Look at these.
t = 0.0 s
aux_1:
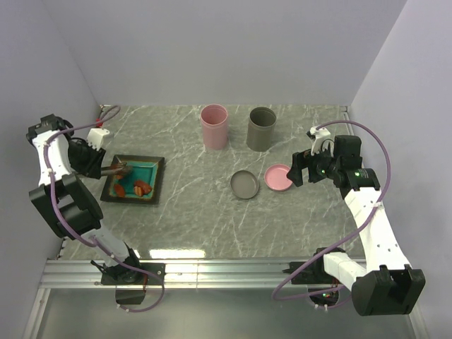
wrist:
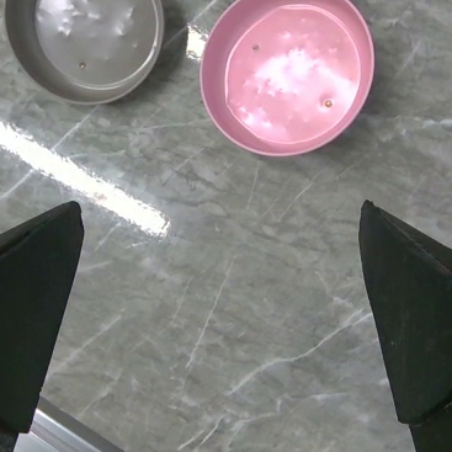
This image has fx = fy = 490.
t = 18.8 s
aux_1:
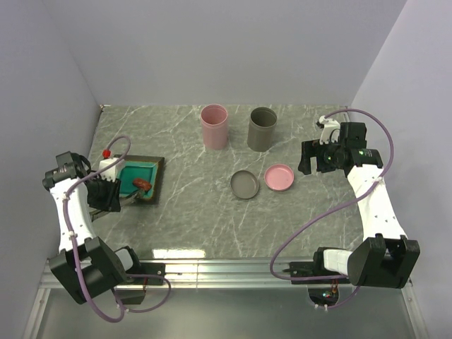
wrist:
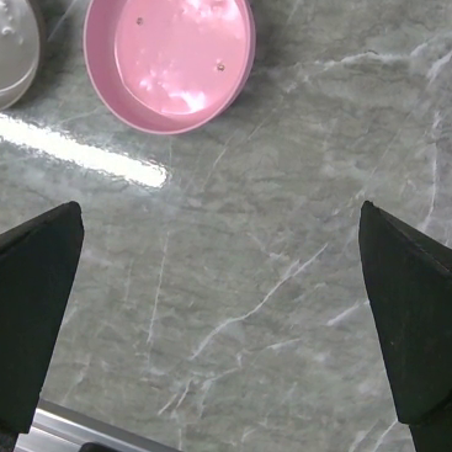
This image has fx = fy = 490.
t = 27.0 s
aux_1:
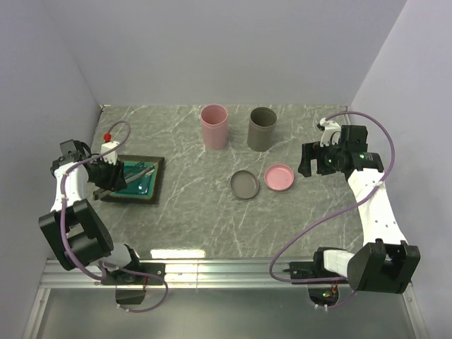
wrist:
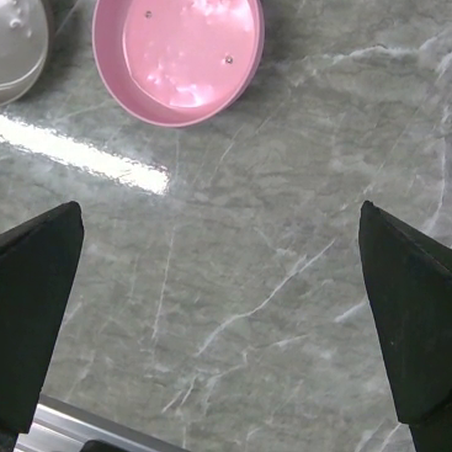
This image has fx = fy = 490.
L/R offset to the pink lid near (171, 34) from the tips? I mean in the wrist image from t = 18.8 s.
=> Left 3.6 cm
